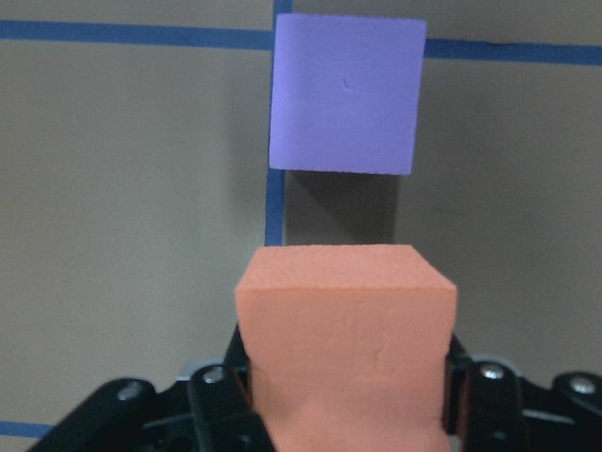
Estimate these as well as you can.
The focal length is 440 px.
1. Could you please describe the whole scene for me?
A black gripper at the bottom of the view is holding a salmon-orange block between its jaws. Beyond it, a purple block sits on a grayish surface marked with blue lines.
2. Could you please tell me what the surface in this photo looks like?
It is a plain grayish surface with straight blue lines across it.
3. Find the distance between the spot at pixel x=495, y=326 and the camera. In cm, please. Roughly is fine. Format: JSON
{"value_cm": 24}
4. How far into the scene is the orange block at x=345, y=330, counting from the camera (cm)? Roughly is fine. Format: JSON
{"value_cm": 12}
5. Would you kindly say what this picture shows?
The picture shows a gripper holding a salmon-orange block, with a purple block just beyond it.
